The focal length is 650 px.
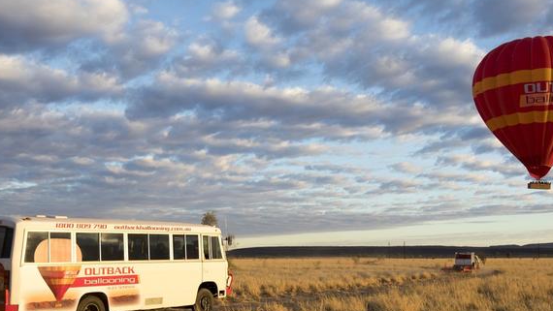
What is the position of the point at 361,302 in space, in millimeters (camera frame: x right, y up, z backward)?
(2721, -4729, -20863)

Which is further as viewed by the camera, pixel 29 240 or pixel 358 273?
pixel 358 273

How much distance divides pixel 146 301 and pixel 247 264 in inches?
2068

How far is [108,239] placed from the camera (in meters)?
16.8

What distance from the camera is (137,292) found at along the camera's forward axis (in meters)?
17.4

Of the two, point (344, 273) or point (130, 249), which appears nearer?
point (130, 249)

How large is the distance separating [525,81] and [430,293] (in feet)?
28.3

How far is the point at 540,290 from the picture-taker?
86.4ft

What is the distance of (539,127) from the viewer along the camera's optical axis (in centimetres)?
2415

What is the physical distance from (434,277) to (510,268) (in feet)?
58.9

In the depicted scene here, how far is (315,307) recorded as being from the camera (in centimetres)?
1985

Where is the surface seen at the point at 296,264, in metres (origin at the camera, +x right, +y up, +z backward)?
(2.26, -12.46, -73.87)

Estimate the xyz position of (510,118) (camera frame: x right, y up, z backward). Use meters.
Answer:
(8.84, 1.39, -24.56)

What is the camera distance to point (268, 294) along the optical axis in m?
29.5

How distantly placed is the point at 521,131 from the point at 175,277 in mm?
14159

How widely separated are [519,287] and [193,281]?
15182 mm

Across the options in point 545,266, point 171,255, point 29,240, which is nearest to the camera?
point 29,240

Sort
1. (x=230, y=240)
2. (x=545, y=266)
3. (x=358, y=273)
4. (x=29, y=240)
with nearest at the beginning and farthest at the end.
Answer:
1. (x=29, y=240)
2. (x=230, y=240)
3. (x=358, y=273)
4. (x=545, y=266)

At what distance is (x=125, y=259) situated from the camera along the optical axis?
17.2 m

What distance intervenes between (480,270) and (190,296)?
45125 mm

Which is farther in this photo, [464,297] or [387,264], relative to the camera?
[387,264]

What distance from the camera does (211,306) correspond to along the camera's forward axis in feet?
66.3

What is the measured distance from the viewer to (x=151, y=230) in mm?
18034
